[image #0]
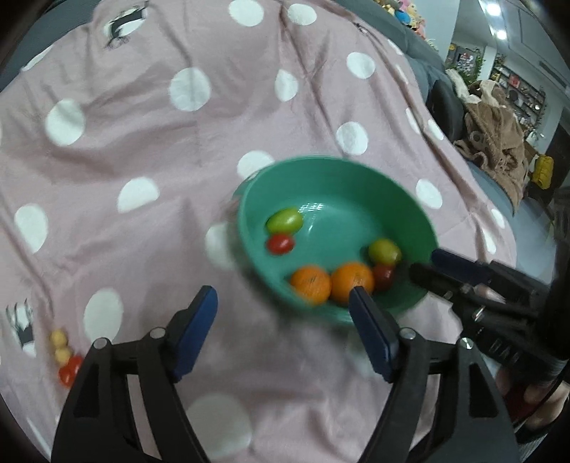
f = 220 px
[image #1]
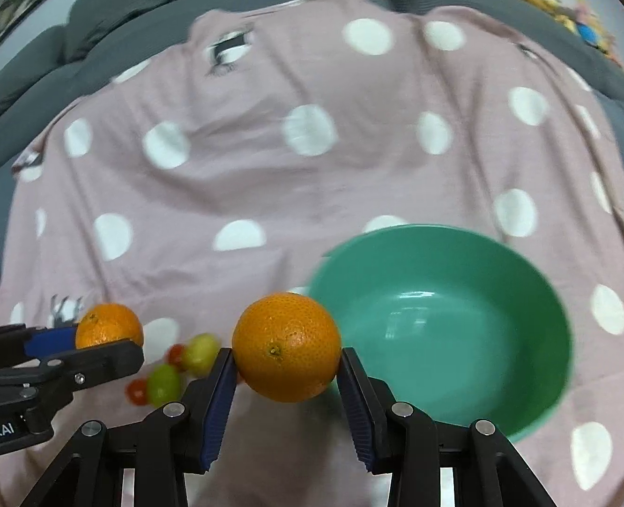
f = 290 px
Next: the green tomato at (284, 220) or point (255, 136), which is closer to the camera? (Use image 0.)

The green tomato at (284, 220)

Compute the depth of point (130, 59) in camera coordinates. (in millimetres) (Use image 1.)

413 mm

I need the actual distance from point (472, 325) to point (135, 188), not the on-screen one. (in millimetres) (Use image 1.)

476 mm

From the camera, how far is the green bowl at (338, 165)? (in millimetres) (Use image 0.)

267 mm

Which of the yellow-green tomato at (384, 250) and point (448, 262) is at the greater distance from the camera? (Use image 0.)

The yellow-green tomato at (384, 250)

